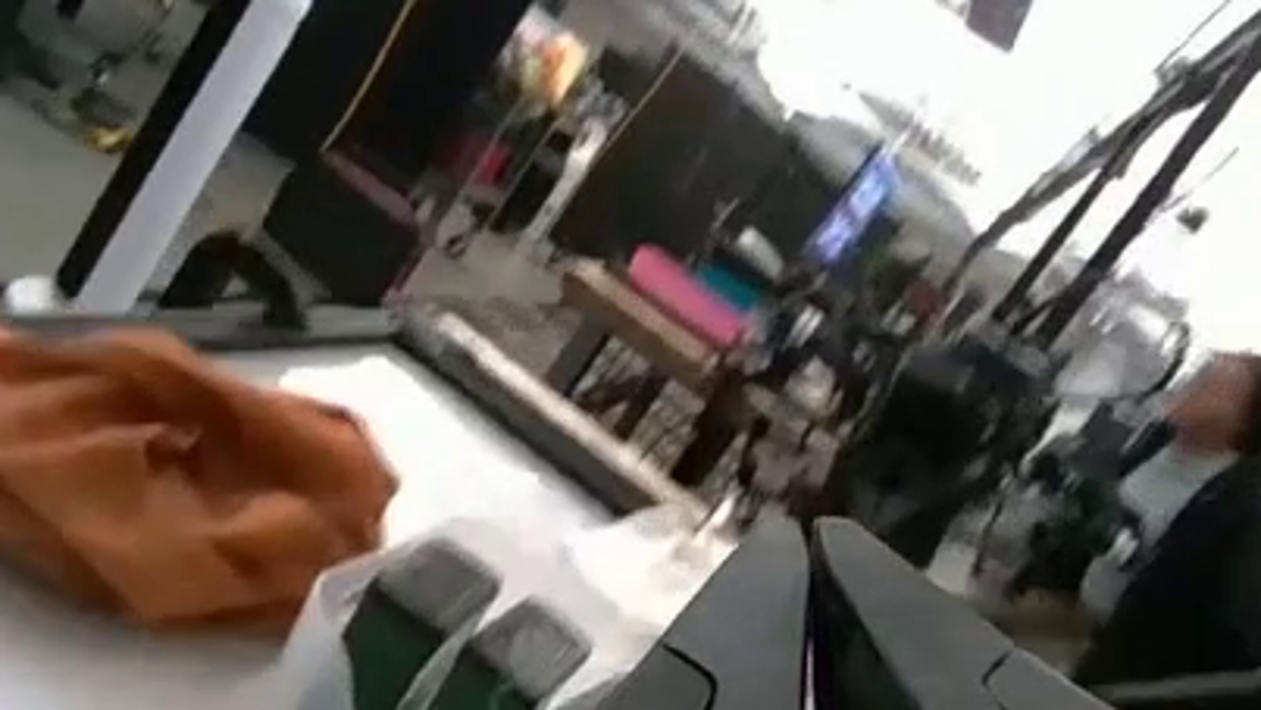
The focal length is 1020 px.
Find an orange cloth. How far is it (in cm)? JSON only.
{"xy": [82, 458], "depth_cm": 33.5}
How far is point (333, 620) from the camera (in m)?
0.319
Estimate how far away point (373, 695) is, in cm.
32.2
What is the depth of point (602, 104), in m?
4.880
